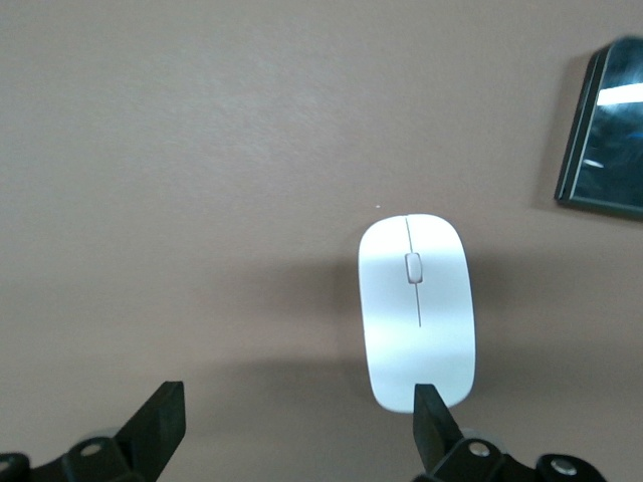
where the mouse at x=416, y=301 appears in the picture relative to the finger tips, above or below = Above
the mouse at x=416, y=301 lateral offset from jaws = Right 5.8 cm
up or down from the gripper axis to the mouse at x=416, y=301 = Up
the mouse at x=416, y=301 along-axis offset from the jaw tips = 4.0 cm
